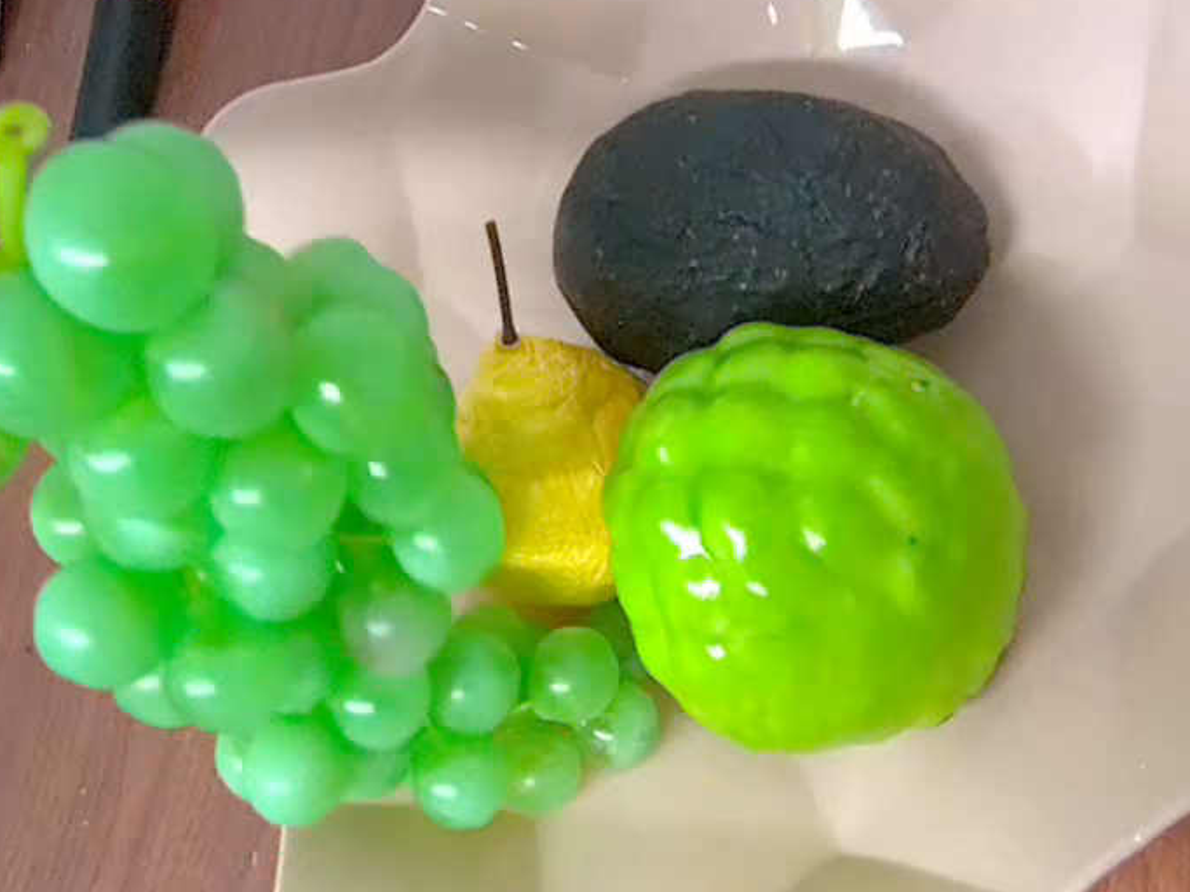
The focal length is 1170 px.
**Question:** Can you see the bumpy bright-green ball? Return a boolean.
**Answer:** true

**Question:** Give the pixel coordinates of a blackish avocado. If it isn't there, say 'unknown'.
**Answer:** column 770, row 230

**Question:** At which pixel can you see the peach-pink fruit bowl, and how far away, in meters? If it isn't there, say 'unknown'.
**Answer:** column 1187, row 168, 0.215 m

